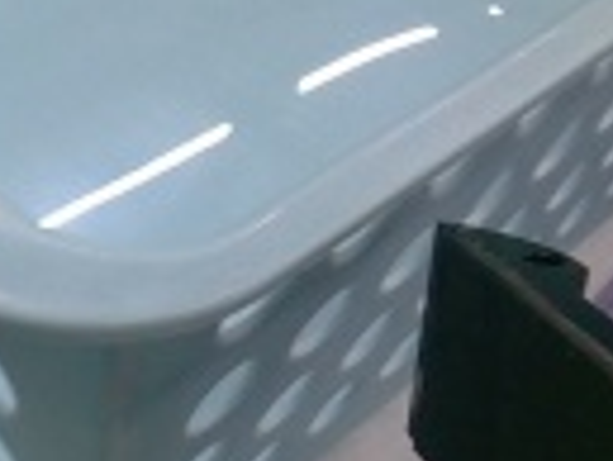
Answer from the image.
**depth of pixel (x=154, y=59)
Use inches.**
roughly 8.9 in

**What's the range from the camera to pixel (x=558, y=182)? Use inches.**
roughly 6.0 in

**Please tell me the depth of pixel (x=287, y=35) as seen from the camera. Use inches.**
roughly 9.5 in

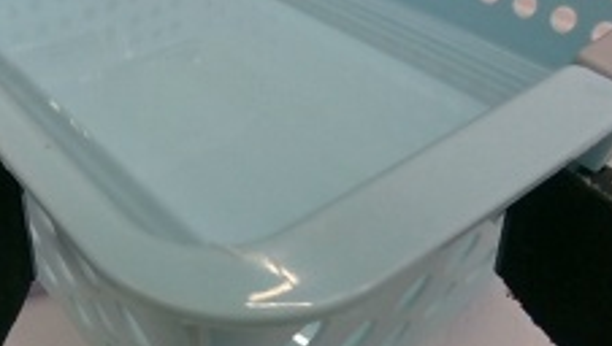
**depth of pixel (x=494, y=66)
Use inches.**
roughly 9.7 in

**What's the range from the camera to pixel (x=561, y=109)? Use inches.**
roughly 3.4 in

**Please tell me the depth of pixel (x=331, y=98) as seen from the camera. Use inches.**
roughly 9.2 in

